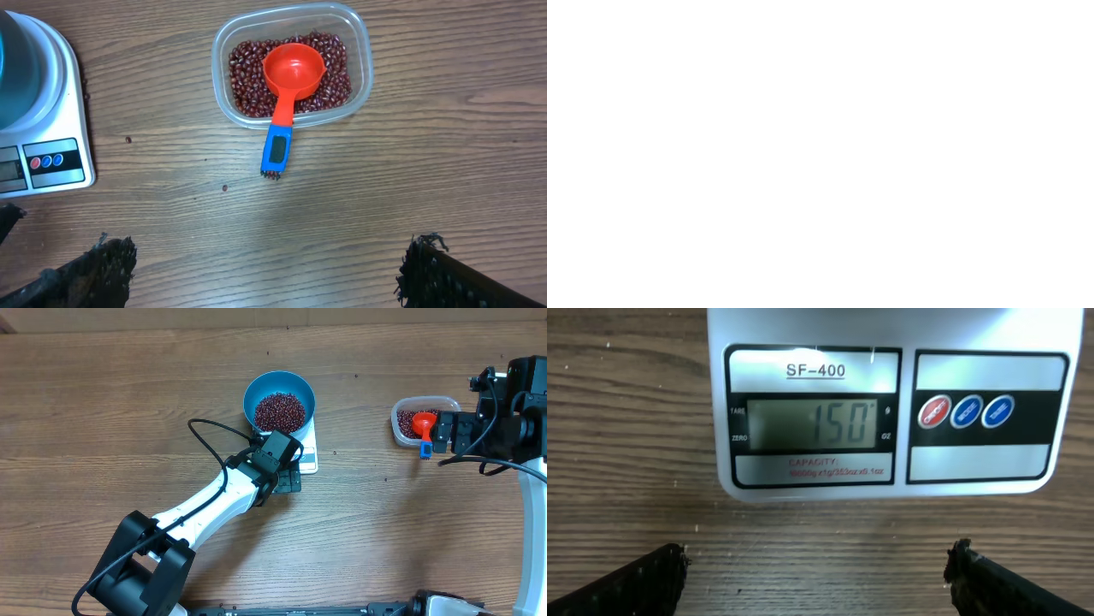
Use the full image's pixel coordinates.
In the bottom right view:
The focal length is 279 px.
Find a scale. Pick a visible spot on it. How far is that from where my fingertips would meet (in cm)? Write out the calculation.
Where the fingertips would meet: at (818, 561), depth ~ 9.5 cm
Scale: at (889, 420), depth ~ 11.5 cm
Forward = object depth - fingertip depth = 11.5 - 9.5 = 2.0 cm
Right of the fingertips ~ 2.9 cm
Down from the fingertips ~ -5.1 cm
Straight-line distance = sqrt(forward**2 + right**2 + down**2) = sqrt(2.0**2 + 2.9**2 + (-5.1)**2) = 6.2 cm
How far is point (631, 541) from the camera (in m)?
0.126
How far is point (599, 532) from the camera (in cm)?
12.5
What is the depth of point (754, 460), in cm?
11.2
